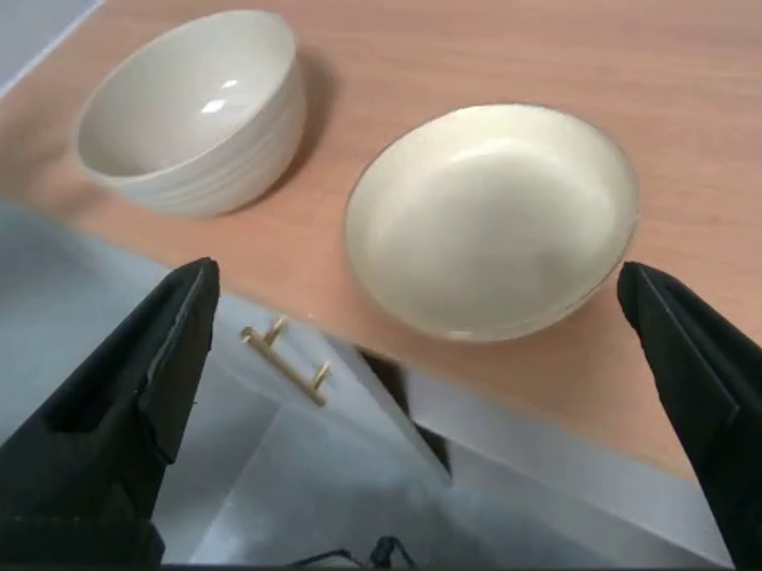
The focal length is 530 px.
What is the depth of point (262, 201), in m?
0.369
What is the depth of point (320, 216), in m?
0.345
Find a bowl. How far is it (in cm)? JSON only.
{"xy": [494, 201], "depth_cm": 31.0}
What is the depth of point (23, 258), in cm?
58.2
